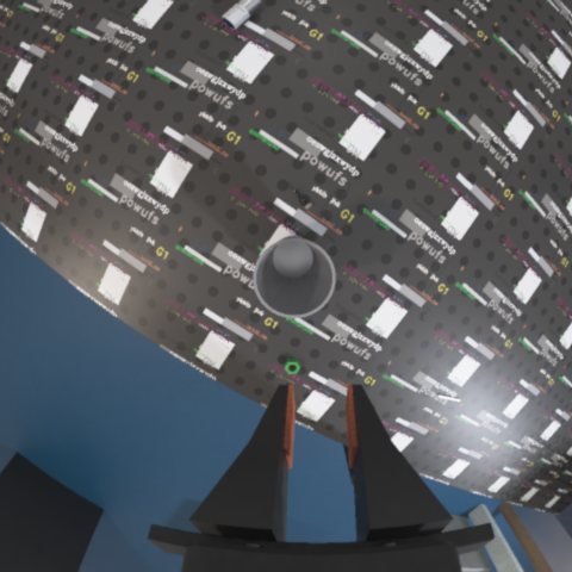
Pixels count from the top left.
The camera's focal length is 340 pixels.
Is the gap between the fingertips and the battery at pixel (241, 12) smaller than 200 mm? (Y/N) Answer: N
Determine if the end effector, advanced 200 mm along its pointing direction, would still be short of the nut at pixel (292, 370). (Y/N) Answer: Y
Which way, and how far, should the hand shift sideways to be centered on the nut at pixel (292, 370)? Answer: 41 mm to the left
Tell the distance of the fingers tips to the cup at pixel (293, 278). Answer: Roughly 314 mm
I need to line up with the surface at (355, 168). How far sideways? Answer: 46 mm to the right
The surface at (347, 352) — depth? Answer: Roughly 485 mm
Is the surface at (161, 111) inside 900 mm of the manipulator's finger tips? (Y/N) Answer: Y
